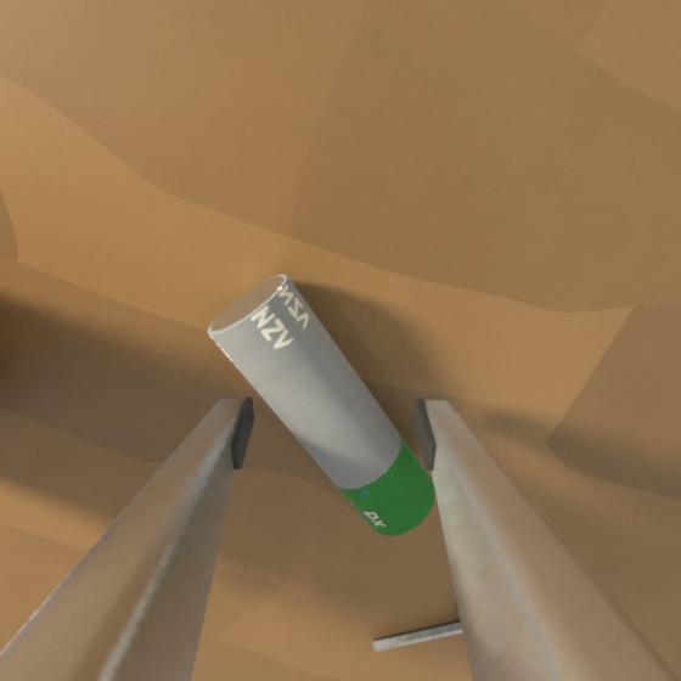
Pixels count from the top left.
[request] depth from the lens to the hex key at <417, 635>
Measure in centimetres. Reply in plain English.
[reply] About 16.5 cm from the camera.
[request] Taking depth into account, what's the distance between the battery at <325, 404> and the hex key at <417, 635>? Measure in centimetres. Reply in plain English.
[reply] roughly 11.9 cm
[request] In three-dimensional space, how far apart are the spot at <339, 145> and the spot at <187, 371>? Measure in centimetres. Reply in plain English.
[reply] Close to 6.6 cm.
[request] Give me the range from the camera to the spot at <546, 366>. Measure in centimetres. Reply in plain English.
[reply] 12.0 cm or so.
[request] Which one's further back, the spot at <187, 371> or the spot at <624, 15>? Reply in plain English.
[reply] The spot at <187, 371> is further away.
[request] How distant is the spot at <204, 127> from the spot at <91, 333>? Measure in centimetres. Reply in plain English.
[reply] They're about 5.7 cm apart.
